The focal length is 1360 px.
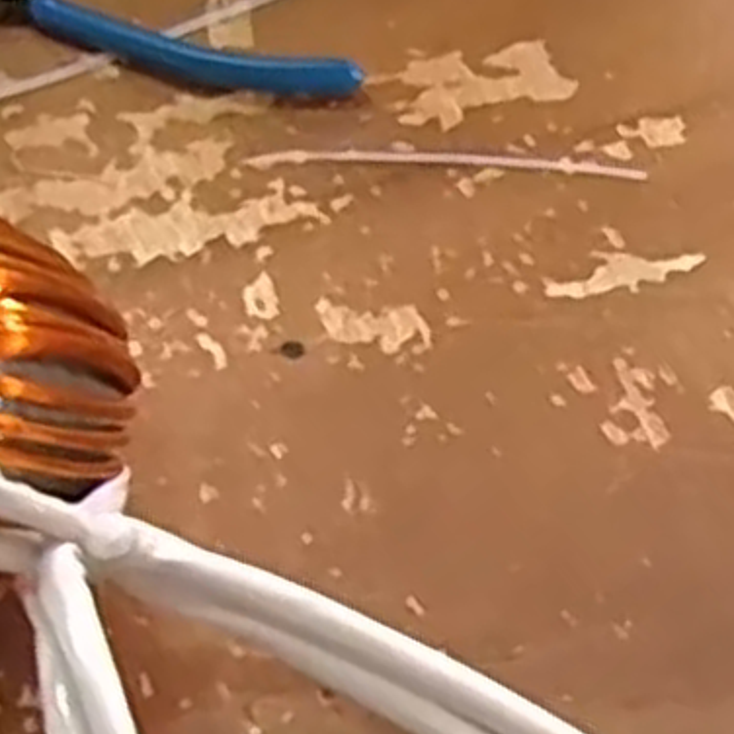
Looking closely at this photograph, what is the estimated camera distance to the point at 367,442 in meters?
0.34

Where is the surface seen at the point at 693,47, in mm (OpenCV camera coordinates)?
(100, -98, 410)

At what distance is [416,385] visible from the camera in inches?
13.66

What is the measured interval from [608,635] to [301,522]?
2.99 inches

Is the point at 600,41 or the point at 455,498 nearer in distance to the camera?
the point at 455,498

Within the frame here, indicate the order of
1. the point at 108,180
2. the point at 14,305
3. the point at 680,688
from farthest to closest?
the point at 108,180, the point at 680,688, the point at 14,305

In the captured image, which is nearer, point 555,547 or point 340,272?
point 555,547

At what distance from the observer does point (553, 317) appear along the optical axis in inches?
14.07

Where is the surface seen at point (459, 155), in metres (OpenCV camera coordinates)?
(0.027, -0.061, 0.389)

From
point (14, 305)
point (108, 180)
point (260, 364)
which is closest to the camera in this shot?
point (14, 305)

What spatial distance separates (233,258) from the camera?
372 mm

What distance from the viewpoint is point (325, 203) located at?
381 millimetres

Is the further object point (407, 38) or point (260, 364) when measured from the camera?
point (407, 38)

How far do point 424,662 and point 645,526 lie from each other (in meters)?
0.07

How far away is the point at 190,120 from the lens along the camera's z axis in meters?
0.40

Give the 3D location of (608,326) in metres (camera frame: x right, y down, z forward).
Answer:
(0.063, -0.011, 0.355)

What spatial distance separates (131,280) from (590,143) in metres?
0.14

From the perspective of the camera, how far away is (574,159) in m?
0.39

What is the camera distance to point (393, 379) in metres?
0.35

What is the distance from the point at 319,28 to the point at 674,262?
13.7 centimetres

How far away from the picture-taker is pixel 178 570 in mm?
285

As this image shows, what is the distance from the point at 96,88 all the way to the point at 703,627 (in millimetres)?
235
